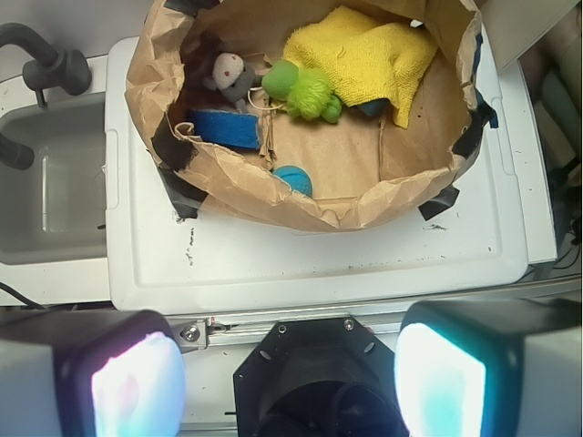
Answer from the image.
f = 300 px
Width of the green plush at 304,88 please. A rough figure will do. Reply in plain English. 4 cm
Say the depth of the green plush at 304,88. A rough figure will do. Reply in plain English. 26 cm or so.
What length does the green plush at 304,88 have? A rough figure will do. Reply in plain English. 7 cm, roughly.
What depth does the camera see the ball at 292,170 at? A rough figure will do. Reply in plain English. 26 cm.
